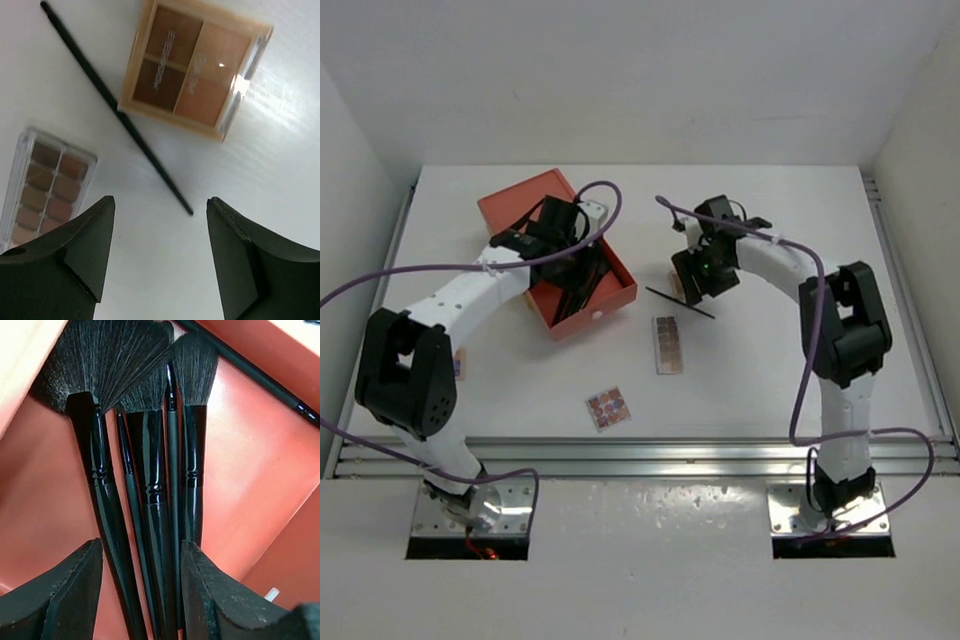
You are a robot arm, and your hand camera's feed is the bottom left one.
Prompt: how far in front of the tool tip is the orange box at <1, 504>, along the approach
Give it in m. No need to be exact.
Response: Approximately 0.04 m.

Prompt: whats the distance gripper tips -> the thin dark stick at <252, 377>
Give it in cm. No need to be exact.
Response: About 10 cm.

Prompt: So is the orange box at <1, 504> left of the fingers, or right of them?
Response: I'm going with left.

